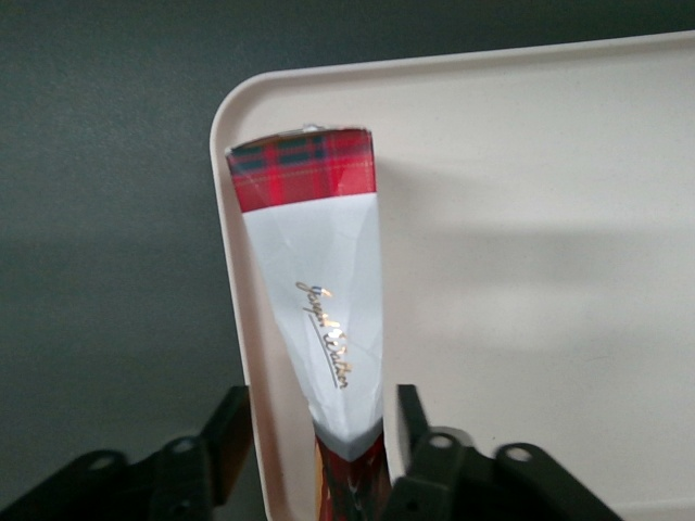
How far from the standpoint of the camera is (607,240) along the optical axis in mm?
218

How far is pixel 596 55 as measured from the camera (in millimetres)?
202

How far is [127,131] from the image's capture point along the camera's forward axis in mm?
210

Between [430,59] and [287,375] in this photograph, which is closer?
[430,59]

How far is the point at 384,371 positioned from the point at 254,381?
71 millimetres

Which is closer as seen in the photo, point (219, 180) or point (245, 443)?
point (245, 443)

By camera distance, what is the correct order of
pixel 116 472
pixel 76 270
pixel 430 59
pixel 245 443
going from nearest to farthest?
1. pixel 116 472
2. pixel 245 443
3. pixel 430 59
4. pixel 76 270

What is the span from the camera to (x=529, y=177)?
0.696 ft

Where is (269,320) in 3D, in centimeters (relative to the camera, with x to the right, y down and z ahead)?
(-4.4, 3.0, 22.8)

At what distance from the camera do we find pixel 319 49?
20.2cm

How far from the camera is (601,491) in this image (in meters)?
0.24

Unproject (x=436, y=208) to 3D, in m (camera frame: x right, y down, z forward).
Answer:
(0.044, -0.029, 0.215)

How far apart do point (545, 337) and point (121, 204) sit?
23.5cm

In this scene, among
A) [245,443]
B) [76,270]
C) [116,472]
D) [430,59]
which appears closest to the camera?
[116,472]

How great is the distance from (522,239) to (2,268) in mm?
275

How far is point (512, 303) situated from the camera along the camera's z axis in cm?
22.4

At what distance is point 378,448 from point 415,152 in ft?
0.47

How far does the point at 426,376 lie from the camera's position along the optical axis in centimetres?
23.0

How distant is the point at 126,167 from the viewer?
0.21 meters

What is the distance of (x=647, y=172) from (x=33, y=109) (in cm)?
30.9

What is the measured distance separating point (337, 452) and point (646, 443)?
21.7 centimetres

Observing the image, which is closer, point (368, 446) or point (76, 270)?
point (368, 446)

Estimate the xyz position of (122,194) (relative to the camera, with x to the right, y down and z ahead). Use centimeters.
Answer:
(-11.8, -3.7, 21.6)
